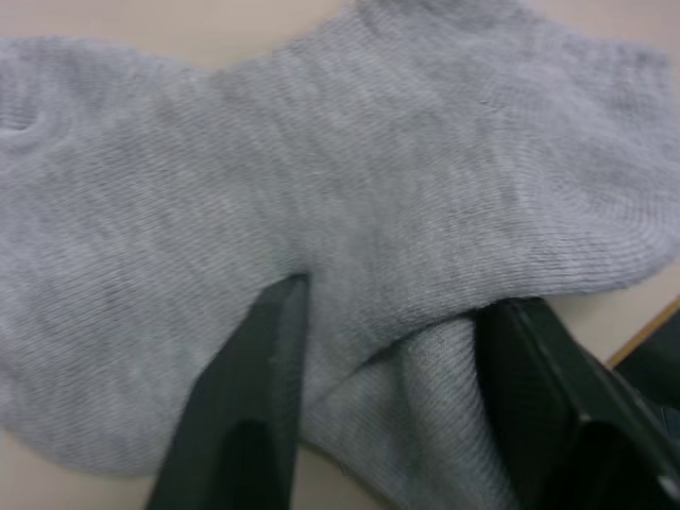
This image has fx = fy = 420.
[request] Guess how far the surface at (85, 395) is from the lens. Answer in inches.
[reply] 3.4 inches
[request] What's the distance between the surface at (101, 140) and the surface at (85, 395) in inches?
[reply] 2.5 inches
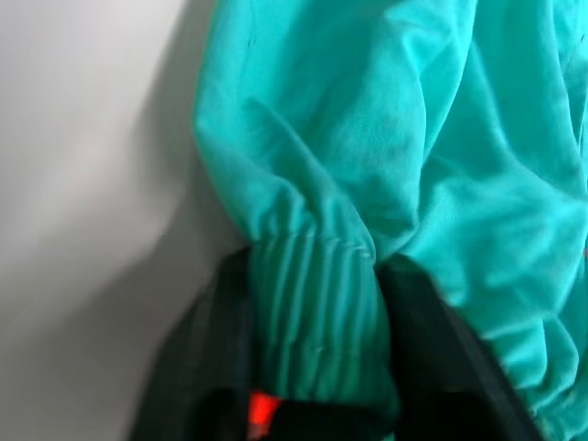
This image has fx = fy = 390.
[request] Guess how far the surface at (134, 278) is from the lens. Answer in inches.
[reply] 3.4 inches
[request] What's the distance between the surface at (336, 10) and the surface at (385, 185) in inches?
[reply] 2.0 inches
